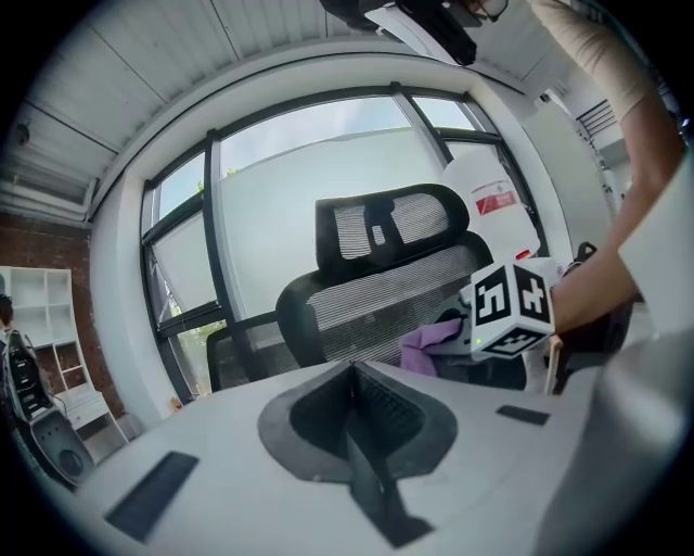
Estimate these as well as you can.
Q1. What's the straight distance from point [210, 247] over to point [360, 351] in mm?
A1. 1157 millimeters

Q2. Compute the depth of point [210, 247] in camera coordinates. Give it in mm.
A2. 879 millimeters

Q3. Could you estimate how far point [196, 280] is from the camera in mm?
A3. 988 millimeters

Q4. For my depth test, please say which of point [369, 225] and point [345, 134] is the farther object.
A4. point [345, 134]

Q5. Depth of point [360, 351] minus depth of point [468, 304] in mm?
A5. 78 millimeters

Q6. What's the distance from my viewpoint to point [343, 262] in mm?
A6. 294 millimeters

Q7. Any idea how far point [343, 262] is from point [468, 304] in mm?
A7. 210 millimeters

